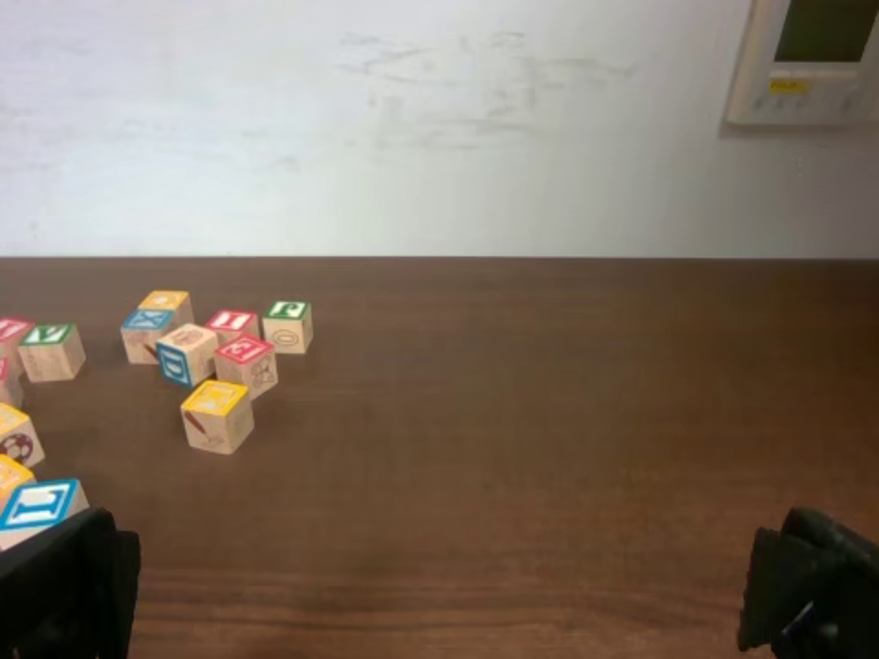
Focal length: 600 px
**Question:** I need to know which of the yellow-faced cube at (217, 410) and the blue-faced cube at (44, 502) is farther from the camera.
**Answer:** yellow-faced cube

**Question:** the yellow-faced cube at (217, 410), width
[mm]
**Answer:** 40

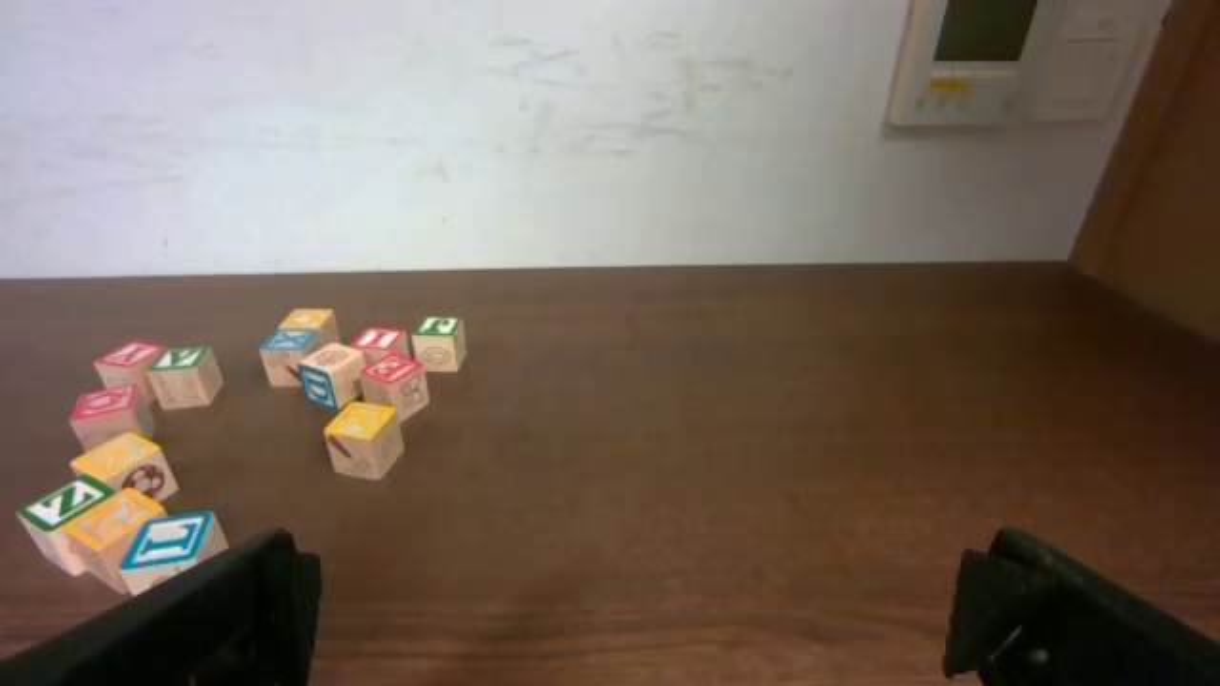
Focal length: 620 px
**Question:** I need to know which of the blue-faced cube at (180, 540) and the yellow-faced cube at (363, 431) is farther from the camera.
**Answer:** yellow-faced cube

